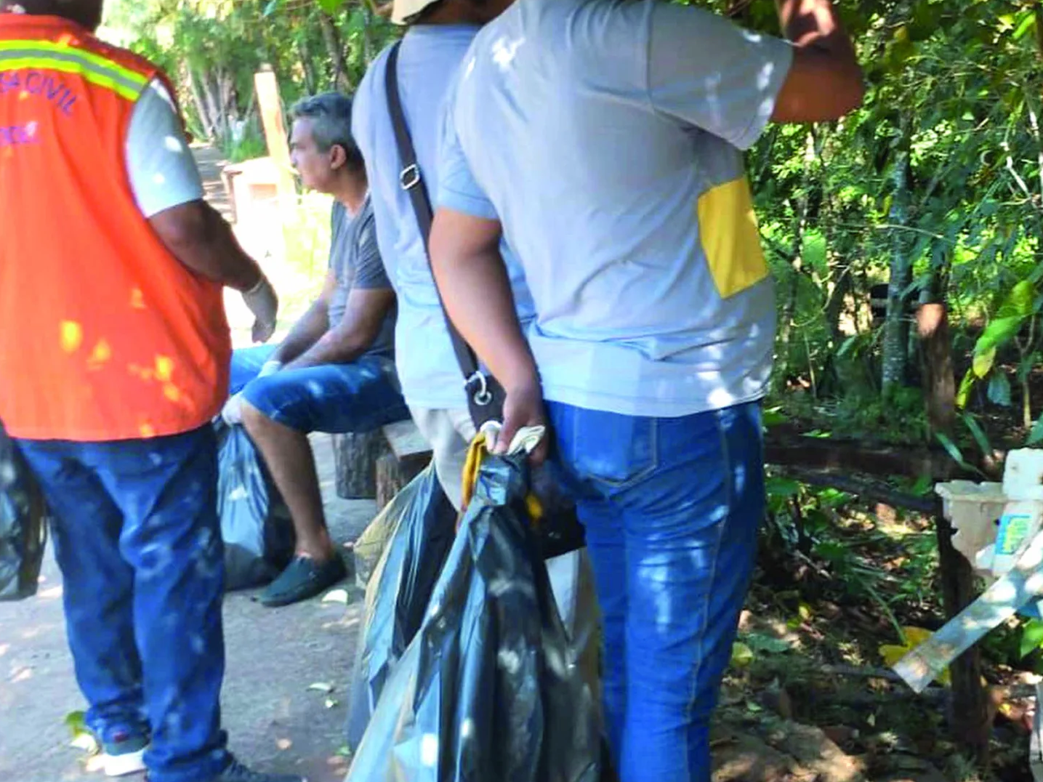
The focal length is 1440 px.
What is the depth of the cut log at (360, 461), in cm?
539.1
